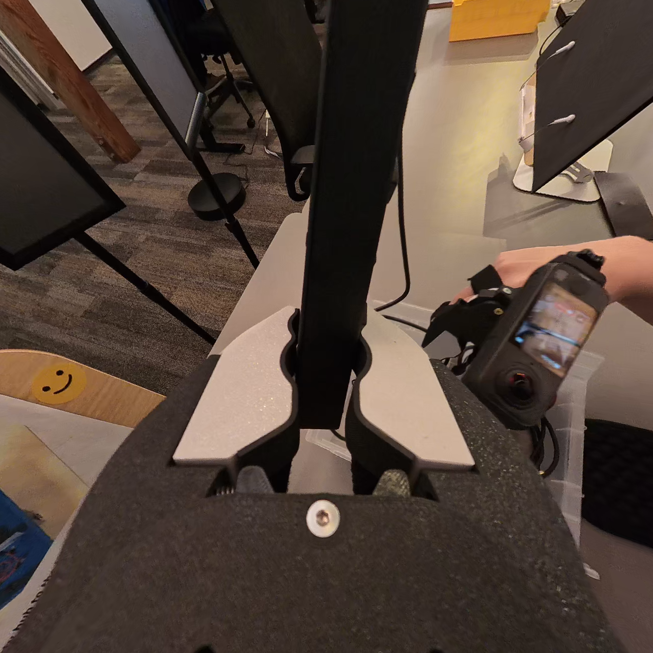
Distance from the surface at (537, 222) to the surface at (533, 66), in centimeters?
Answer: 65.0 cm
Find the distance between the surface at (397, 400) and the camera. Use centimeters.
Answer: 7.8 cm
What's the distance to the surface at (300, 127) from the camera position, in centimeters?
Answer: 100.3 cm
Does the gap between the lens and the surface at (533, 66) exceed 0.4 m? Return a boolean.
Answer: True
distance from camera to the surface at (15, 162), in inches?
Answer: 18.1 in
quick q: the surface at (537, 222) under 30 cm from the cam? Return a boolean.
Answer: False
